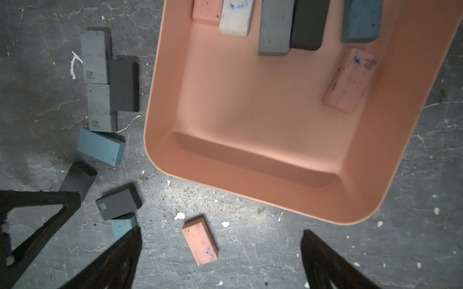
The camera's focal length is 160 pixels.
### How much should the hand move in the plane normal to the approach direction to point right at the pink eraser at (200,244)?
Left: 2.6 cm; down: 8.3 cm.

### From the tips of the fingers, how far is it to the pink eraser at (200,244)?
10.1 cm.

